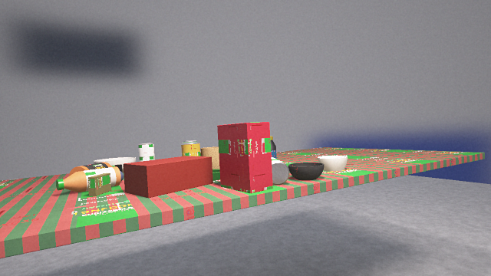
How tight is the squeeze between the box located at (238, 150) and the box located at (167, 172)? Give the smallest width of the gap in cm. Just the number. 6.2
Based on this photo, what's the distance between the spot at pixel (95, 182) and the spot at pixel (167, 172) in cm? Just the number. 20.2
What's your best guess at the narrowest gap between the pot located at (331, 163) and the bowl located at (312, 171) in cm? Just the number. 8.8
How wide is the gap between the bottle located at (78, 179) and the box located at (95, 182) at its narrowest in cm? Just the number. 2.1
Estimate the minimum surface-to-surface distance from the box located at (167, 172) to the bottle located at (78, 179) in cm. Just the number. 10.7
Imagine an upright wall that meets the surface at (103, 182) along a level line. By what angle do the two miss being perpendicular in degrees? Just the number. 90
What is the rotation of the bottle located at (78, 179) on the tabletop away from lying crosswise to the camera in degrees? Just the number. 46
